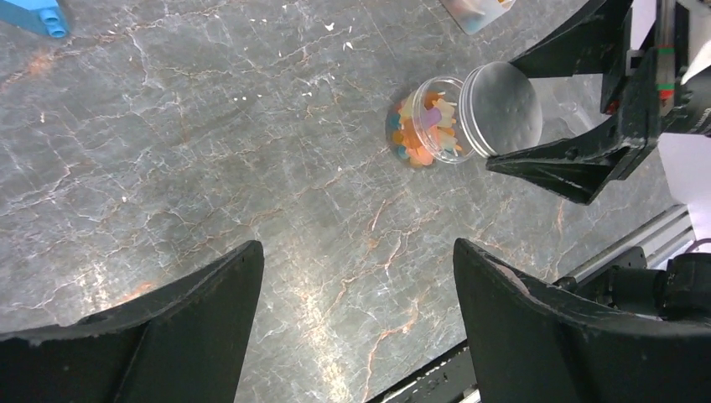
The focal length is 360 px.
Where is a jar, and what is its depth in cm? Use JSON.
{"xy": [460, 119], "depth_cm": 28.6}
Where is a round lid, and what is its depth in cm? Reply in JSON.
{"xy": [505, 105], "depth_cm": 29.1}
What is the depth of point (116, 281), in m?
0.25
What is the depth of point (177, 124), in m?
0.28
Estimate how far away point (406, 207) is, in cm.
37.3
